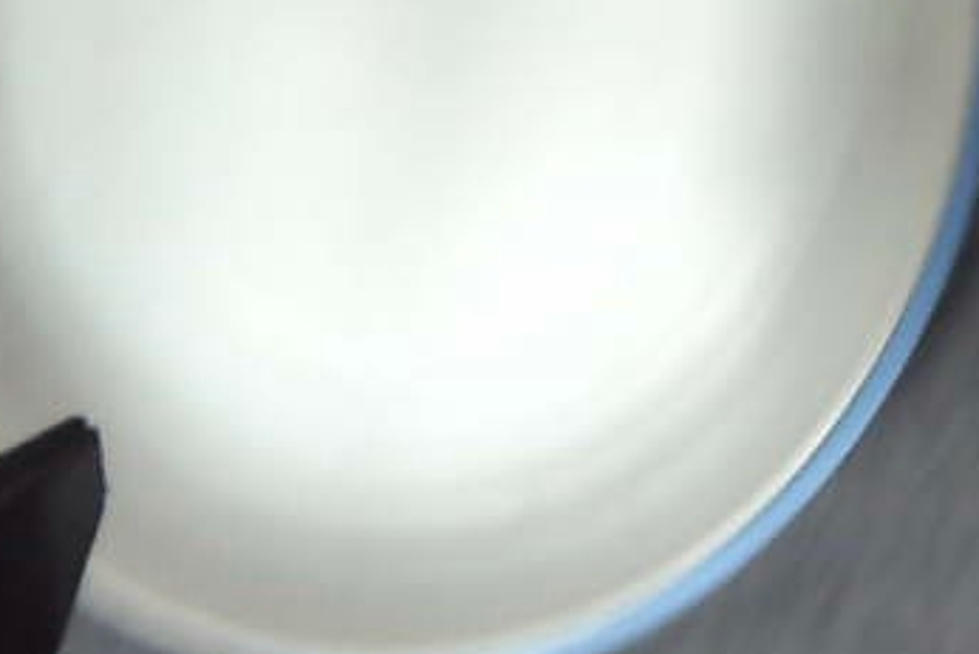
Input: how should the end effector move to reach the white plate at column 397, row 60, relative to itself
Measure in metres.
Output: left by 0.032, up by 0.004, forward by 0.115
